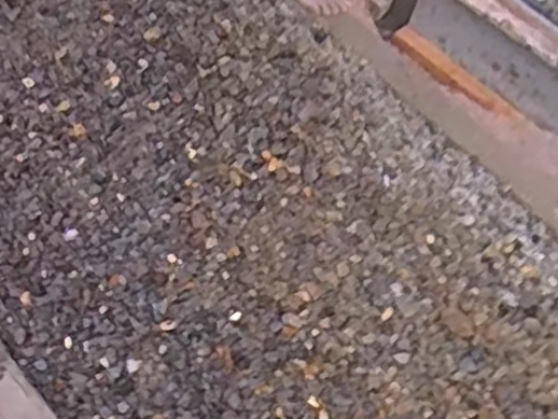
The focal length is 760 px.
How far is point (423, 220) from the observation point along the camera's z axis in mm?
1468

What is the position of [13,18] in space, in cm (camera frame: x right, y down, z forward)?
(-57.4, -41.2, 163.1)

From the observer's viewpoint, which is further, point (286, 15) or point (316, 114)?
point (286, 15)

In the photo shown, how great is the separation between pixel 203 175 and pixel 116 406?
19.48 inches

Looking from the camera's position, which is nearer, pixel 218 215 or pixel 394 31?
pixel 218 215

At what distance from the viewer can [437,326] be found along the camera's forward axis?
1381 millimetres

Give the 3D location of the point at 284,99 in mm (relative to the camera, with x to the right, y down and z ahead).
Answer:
(7, -216, 1569)

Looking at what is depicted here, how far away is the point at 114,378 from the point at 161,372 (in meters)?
0.080

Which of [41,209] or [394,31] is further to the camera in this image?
[394,31]

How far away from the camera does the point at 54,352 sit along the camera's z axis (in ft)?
4.120

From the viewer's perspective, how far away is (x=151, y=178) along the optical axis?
144.7 cm

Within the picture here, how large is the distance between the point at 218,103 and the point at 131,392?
636 mm

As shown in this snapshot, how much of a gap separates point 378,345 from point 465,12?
1.025 meters

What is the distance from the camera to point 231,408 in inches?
49.13

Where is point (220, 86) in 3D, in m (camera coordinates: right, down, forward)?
(-0.125, -0.250, 1.601)

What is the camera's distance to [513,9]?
1892 millimetres

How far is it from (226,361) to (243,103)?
1.785 ft

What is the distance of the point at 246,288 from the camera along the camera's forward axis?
1.380 metres

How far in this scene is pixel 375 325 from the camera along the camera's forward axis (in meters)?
1.351

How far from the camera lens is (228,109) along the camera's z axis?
156.8cm

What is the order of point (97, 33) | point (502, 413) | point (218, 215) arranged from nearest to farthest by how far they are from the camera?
point (502, 413), point (218, 215), point (97, 33)

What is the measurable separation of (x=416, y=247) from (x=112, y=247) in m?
0.559

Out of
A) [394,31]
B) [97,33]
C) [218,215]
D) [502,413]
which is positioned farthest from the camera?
[394,31]
